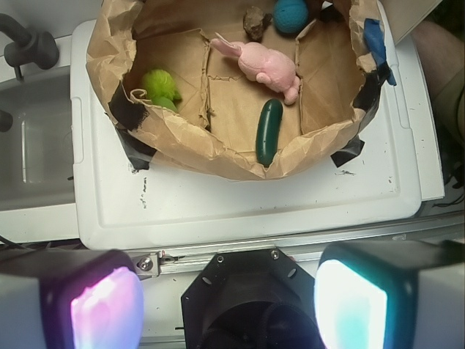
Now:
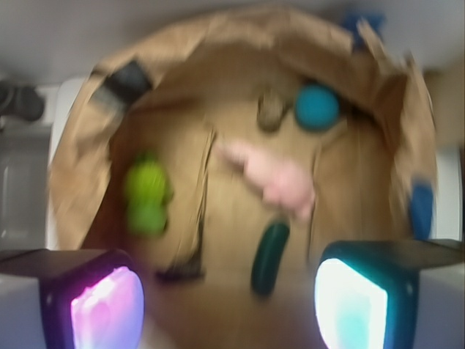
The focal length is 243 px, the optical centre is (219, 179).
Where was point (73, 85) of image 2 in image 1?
[86, 26]
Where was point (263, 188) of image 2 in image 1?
[256, 74]
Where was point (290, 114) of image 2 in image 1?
[270, 28]
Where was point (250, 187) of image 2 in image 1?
[245, 85]
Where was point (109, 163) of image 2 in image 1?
[134, 41]
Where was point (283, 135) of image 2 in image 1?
[267, 42]
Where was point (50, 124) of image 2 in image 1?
[67, 64]
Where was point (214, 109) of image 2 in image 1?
[207, 29]
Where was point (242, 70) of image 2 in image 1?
out of view
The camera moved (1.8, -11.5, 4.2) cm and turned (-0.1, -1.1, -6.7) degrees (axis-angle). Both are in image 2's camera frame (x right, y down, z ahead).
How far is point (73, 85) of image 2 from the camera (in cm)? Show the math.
In image 1: (86, 26)
Lens distortion: too large to triangulate
Depth ~ 26.5 cm
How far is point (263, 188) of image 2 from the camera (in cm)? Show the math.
In image 1: (256, 74)
Lens distortion: small
Corrected for the turn = (256, 74) rotated by (0.1, 1.1, 6.7) degrees = (273, 78)
Disparity in y = 78 - 188 = -110 px
Pixels from centre = 78 - 179 = -101 px
Depth = (focal length * move down - pixels from centre * move ahead) / disparity = (243 * (-11.5) - (-101) * 4.2) / (-110) = (-2794.5 - (-424.2)) / (-110) = -2370.3 / (-110) = 21.5 cm
